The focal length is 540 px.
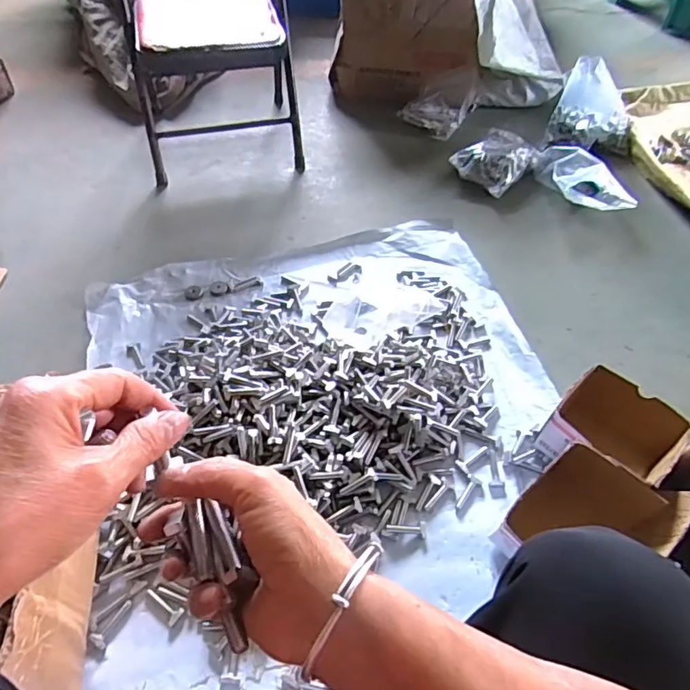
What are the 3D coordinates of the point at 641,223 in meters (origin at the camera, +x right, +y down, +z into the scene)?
(0.592, -0.242, 1.073)

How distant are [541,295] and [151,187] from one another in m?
0.84

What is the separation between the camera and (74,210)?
1115 mm

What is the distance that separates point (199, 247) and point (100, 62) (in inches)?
27.97

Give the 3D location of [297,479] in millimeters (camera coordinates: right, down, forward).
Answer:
(-61, 172, 691)

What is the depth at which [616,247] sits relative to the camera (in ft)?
3.39

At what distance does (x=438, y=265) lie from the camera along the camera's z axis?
3.311 feet

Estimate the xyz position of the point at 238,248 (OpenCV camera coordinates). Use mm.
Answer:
(-211, -189, 1060)

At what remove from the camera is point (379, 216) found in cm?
110.8

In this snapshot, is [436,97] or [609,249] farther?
[436,97]

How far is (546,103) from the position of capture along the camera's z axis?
1393 millimetres

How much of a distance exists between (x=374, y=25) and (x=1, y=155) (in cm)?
93.5

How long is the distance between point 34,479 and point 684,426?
760mm

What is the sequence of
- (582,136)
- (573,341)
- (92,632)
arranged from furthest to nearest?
(582,136), (573,341), (92,632)

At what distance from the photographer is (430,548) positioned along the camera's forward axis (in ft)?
2.27

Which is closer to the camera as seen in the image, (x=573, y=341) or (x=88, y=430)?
(x=88, y=430)

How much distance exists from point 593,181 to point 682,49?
0.96m

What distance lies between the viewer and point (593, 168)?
1077 mm

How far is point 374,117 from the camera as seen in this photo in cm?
138.3

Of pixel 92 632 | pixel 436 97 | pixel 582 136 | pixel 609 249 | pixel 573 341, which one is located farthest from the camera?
pixel 436 97

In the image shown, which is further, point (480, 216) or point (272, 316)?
point (480, 216)

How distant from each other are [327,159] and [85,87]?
28.25 inches

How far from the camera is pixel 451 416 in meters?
0.79
